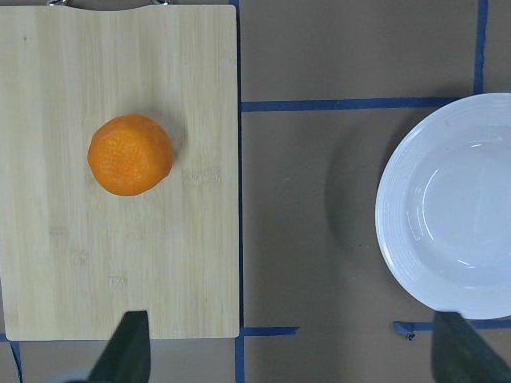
[request] Does the orange at x=129, y=153 measure less than 5.8cm from side to side? Return JSON.
[reply] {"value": false}
